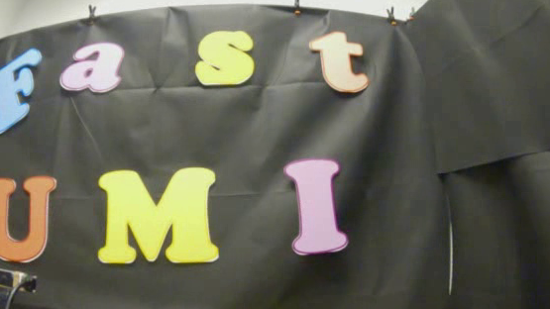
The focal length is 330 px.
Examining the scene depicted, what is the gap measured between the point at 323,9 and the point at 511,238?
1.228 m

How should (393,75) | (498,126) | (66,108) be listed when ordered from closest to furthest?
(498,126), (66,108), (393,75)

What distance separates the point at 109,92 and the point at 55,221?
509mm

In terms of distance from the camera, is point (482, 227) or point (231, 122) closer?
point (482, 227)

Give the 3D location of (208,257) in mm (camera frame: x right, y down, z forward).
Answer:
(-194, 337, 870)

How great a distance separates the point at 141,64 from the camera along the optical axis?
1.035 m

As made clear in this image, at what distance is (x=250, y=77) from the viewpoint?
3.602 feet

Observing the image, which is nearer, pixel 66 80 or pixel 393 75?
pixel 66 80

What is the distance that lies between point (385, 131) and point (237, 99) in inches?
20.70

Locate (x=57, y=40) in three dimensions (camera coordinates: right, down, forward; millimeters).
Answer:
(-855, -564, 991)

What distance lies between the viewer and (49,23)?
1051 millimetres

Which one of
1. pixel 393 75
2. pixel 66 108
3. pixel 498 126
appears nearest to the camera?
pixel 498 126

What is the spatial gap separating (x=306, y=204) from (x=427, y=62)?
80.8 centimetres

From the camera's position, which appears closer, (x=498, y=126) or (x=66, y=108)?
(x=498, y=126)

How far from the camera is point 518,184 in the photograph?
0.668 m

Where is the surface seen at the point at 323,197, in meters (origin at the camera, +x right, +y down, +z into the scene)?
(0.150, 0.149, 0.970)

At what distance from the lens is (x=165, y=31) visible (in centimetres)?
109.4

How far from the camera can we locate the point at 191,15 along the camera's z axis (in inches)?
45.58

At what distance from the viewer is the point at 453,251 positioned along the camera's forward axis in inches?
35.65

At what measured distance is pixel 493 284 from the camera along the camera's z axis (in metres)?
0.689

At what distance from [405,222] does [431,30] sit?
0.862m

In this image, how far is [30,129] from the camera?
0.868 meters

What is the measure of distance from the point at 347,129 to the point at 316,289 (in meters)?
0.598
